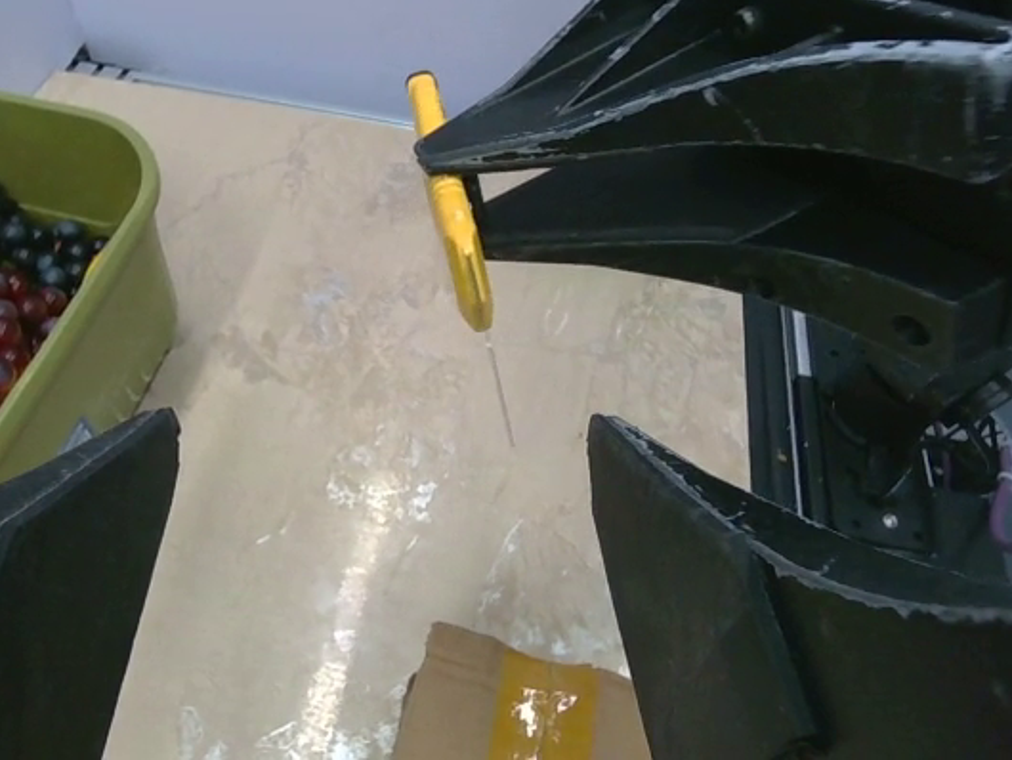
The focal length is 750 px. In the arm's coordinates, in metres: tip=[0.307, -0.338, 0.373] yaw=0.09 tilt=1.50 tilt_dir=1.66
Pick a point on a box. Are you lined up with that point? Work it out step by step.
Box: at (482, 701)
Where the gripper would land if lowered vertically: (402, 726)
Error right in the image ≈ 0.036 m
Error up in the image ≈ -0.012 m, ignoring height (the point only appears above the landing spot because of the viewpoint)
Image right, in the arm's axes = (cos(yaw), sin(yaw)) = (cos(0.09), sin(0.09)) = (0.996, 0.090)
Image up, in the arm's axes = (-sin(yaw), cos(yaw)) = (-0.090, 0.996)
Move = error right × image right + error up × image up = 0.036 × (0.996, 0.090) + (-0.012) × (-0.090, 0.996) = (0.037, -0.009) m
New position = tip + move = (0.307, -0.338) + (0.037, -0.009) = (0.344, -0.347) m
Length of the move = √(0.037² + (-0.009)²) = 0.038 m
Lined up (within 0.02 m)? 0.038 ≥ 0.02, so no
